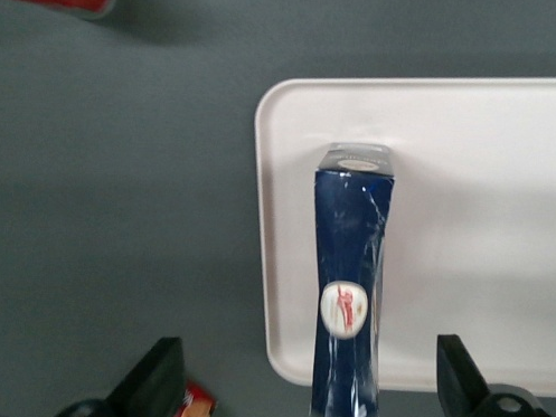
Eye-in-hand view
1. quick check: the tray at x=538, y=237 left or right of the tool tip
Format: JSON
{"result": "right"}
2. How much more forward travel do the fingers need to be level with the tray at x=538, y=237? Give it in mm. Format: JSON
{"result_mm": 187}
